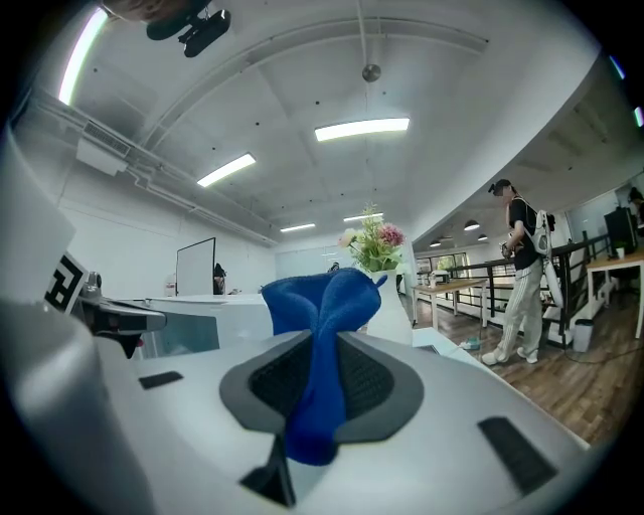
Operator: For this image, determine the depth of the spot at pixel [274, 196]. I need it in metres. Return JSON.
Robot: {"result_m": 4.52}
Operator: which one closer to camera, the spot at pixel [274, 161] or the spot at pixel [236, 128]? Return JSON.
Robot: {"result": "spot at pixel [236, 128]"}
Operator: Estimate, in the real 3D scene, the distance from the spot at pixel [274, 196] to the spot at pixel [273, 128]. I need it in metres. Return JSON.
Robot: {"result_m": 2.42}
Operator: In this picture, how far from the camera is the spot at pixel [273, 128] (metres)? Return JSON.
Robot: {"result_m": 2.24}
